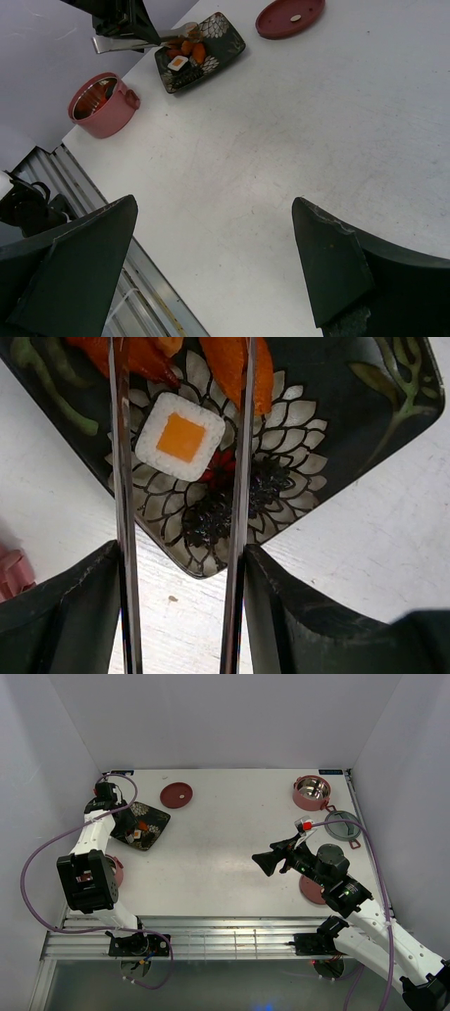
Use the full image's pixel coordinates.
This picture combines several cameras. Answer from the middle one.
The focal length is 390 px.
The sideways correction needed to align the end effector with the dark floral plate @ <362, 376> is 10 cm right.
